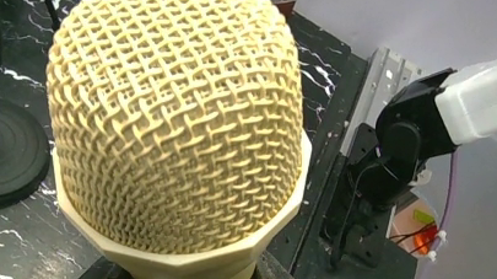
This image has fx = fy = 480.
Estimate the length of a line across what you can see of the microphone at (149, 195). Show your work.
True size ≈ 4.9 cm
Edges: (60, 207), (305, 176)
Size in the image = √((305 − 60)² + (207 − 176)²) = 247 px
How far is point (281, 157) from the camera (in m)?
0.09
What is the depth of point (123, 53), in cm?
7.5
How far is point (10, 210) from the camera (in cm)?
40.0
